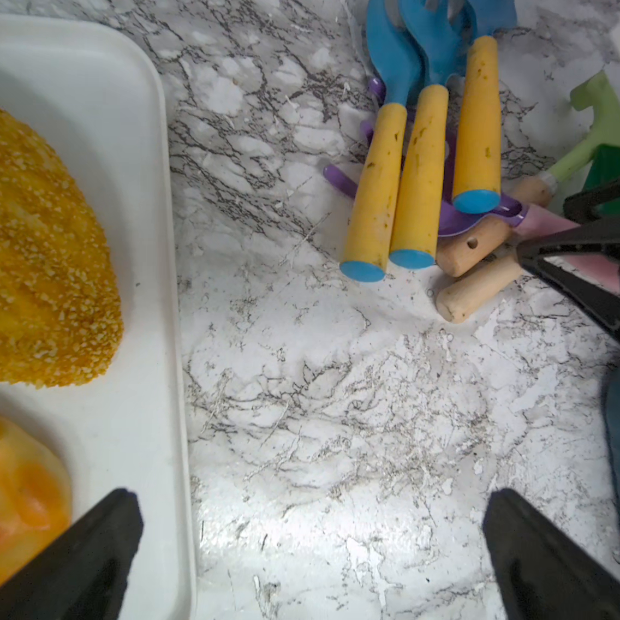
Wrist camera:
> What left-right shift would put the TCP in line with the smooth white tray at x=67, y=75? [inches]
4.8 inches to the left.
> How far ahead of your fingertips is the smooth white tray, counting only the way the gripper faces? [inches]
That'd be 6.1 inches.
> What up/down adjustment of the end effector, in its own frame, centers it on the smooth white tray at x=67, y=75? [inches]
You'd move 3.9 inches up.
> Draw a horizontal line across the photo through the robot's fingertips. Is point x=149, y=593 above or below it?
Point x=149, y=593 appears below the robot's fingertips in the photo.
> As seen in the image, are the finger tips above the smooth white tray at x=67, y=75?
No.
